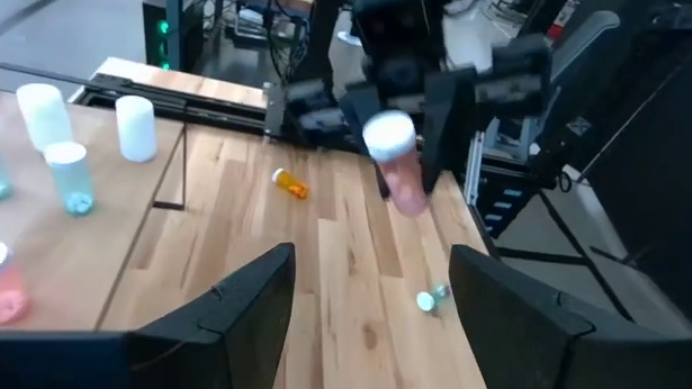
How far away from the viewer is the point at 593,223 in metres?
2.501

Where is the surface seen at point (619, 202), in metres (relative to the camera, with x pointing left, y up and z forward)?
(-1.872, -0.058, 2.466)

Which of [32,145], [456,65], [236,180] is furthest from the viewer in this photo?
[236,180]

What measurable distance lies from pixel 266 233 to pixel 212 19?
233.2 centimetres

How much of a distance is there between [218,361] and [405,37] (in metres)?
0.258

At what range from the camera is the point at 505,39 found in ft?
0.838

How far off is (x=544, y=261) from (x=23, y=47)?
3.301 m

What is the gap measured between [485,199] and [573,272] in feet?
5.241

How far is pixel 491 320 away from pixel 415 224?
0.587 meters

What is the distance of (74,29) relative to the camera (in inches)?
96.45

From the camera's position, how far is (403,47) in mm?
267

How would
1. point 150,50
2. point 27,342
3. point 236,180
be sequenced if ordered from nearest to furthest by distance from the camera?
point 27,342 → point 236,180 → point 150,50

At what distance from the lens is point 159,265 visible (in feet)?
1.526

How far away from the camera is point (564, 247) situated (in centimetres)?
221.4

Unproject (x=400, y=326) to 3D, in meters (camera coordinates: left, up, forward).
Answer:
(-0.074, -0.182, 0.498)

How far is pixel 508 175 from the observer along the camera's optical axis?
0.843 meters

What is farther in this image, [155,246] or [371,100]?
[155,246]

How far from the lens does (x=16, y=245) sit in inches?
11.23

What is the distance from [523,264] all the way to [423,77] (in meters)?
2.025

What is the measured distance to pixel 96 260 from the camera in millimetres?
295

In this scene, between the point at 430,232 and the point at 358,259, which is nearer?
the point at 358,259

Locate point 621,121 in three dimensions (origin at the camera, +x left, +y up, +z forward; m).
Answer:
(-1.914, 0.503, 2.505)

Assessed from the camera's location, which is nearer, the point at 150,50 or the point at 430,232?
the point at 430,232
